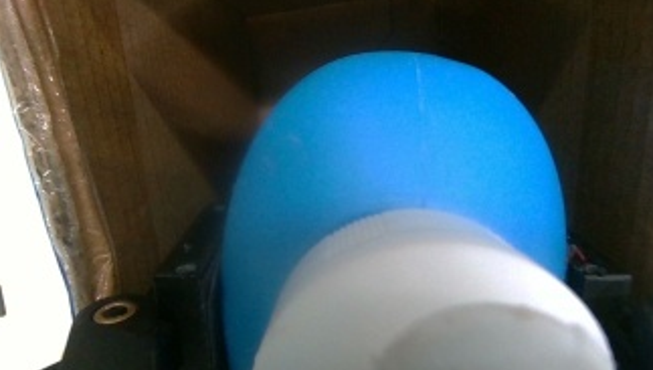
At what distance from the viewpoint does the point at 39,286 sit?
0.268m

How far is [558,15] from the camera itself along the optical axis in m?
0.093

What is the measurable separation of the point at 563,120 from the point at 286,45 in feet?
0.502

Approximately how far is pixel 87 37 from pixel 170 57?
0.109 ft

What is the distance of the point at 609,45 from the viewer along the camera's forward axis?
0.076m

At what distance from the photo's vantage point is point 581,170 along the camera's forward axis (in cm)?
8.7

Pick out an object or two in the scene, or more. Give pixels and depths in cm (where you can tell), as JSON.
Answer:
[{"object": "blue bottle", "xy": [397, 189], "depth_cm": 6.5}, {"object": "white cap", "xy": [439, 340]}]

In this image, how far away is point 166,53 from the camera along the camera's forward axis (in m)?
0.098

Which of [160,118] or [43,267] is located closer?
[160,118]

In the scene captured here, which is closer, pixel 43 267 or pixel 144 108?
pixel 144 108

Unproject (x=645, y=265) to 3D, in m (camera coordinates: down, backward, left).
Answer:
(0.013, -0.071, -0.052)

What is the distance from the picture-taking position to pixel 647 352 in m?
0.060

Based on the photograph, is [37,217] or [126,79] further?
[37,217]

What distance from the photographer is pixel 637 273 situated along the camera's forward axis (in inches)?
2.87

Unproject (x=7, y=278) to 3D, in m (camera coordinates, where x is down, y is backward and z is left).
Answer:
(0.058, -0.268, 0.198)

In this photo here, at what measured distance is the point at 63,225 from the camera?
6.3 cm

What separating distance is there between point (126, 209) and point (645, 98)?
85 millimetres

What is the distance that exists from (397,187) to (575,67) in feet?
0.165
